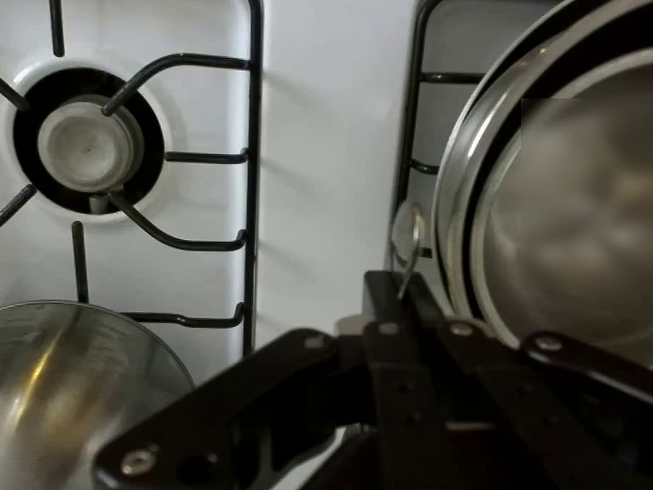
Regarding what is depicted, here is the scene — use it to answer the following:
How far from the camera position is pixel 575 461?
0.259 ft

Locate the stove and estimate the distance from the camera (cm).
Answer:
[330,135], 35.8 cm

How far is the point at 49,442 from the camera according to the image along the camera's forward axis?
0.911ft

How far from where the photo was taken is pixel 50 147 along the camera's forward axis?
34.1 centimetres

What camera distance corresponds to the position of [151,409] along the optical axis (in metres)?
0.328

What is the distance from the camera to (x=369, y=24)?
1.113 ft

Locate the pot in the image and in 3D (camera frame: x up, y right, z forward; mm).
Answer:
(622,228), at (10, 179, 333)

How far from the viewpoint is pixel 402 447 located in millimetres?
81

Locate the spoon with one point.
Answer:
[404,229]

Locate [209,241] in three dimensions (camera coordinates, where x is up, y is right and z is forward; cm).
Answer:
(0.3, -8.7, 38.4)

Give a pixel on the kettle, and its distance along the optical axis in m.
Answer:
[25,414], 0.283 m

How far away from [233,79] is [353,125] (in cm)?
8.6

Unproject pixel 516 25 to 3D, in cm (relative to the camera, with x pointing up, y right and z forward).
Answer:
(14.5, 12.5, 35.8)

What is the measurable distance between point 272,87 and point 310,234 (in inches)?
4.10

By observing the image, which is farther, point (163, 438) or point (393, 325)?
point (393, 325)

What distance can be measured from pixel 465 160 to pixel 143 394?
0.240m

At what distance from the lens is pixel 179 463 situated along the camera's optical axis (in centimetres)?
8.3

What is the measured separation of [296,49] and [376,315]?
0.247 m

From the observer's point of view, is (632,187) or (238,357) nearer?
(632,187)

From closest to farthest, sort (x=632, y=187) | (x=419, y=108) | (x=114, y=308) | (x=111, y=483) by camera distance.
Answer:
(x=111, y=483) → (x=632, y=187) → (x=419, y=108) → (x=114, y=308)

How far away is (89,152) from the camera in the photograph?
0.348 meters
